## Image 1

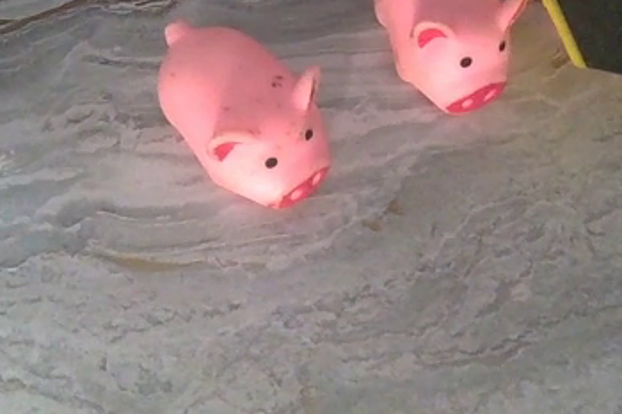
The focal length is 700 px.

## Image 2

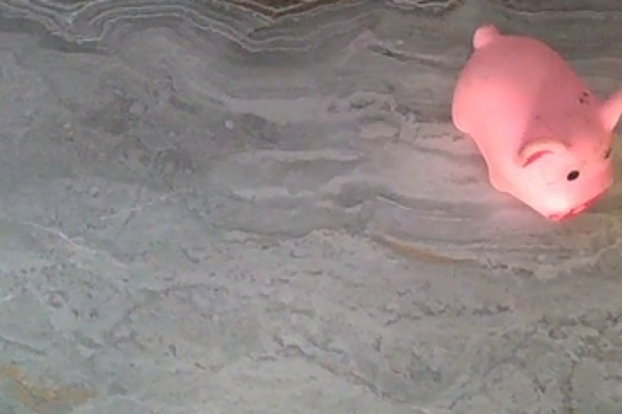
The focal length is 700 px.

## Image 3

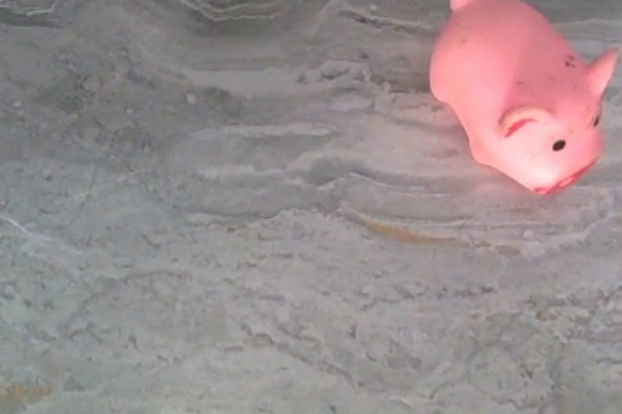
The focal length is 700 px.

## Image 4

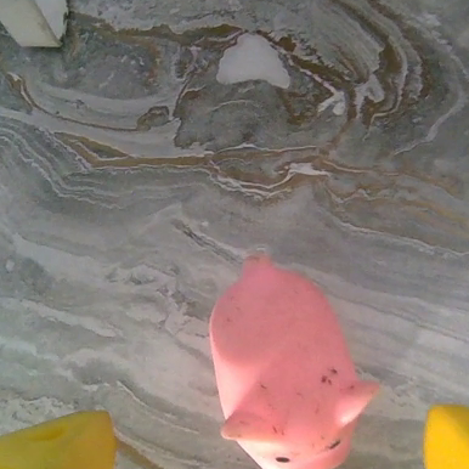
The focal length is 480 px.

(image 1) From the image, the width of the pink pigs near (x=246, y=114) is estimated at 0.032 m.
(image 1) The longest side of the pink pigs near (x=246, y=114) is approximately 0.045 m.
